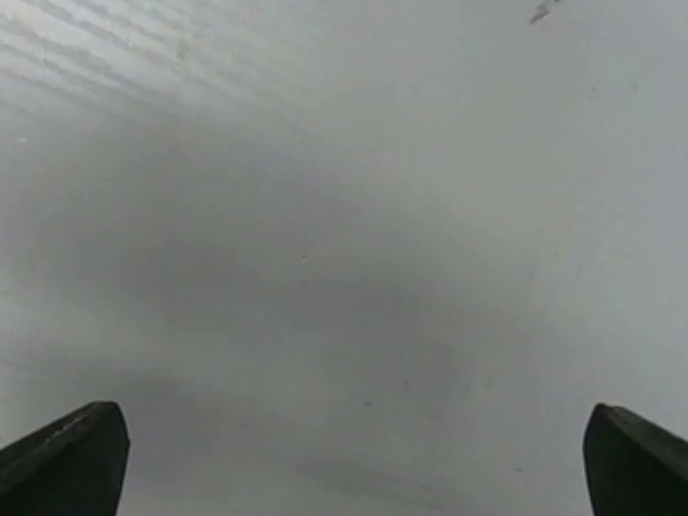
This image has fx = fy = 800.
1. Relative to the camera, is pixel <106, 498> farther off than pixel <31, 129>? (Y/N)
N
2. Depth to pixel <65, 437>, please. (Unit: mm) Answer in a sentence.
In camera coordinates, pixel <65, 437> has a depth of 122 mm.
3. How far is pixel <520, 279> beyond pixel <63, 454> as seen from the camera (mm)? Answer in a sentence.
The additional distance from the camera to pixel <520, 279>, beyond pixel <63, 454>, is 94 mm.
4. Tell me the distance between the camera and pixel <496, 512>. (Unit: mm) Answer in a sentence.
The distance from the camera to pixel <496, 512> is 223 mm.
5. Camera distance of pixel <274, 289> (mm)? Answer in a sentence.
Pixel <274, 289> sits 195 mm from the camera.
6. Please give distance of pixel <65, 437> from pixel <63, 454>. (Unit: mm) Answer in a sentence.
A straight line from pixel <65, 437> to pixel <63, 454> would be 4 mm long.
